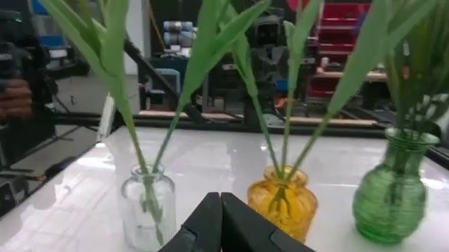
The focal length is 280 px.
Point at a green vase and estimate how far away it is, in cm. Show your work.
Pixel: (391, 192)
Edges: (382, 243), (403, 133)
Span in pixels = sqrt((403 - 382)^2 + (243 - 133)^2) = 112 px
True span ≈ 13.2 cm
Depth = focal length * true span / span in pixels = 280 * 13.2 / 112 = 33.0 cm
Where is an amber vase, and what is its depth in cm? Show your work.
Pixel: (282, 200)
Edges: (264, 180), (313, 216)
Span in pixels = sqrt((313 - 264)^2 + (216 - 180)^2) = 61 px
True span ≈ 6.0 cm
Depth = focal length * true span / span in pixels = 280 * 6.0 / 61 = 27.5 cm
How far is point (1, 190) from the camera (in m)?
0.37
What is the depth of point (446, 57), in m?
0.24
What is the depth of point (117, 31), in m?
0.19
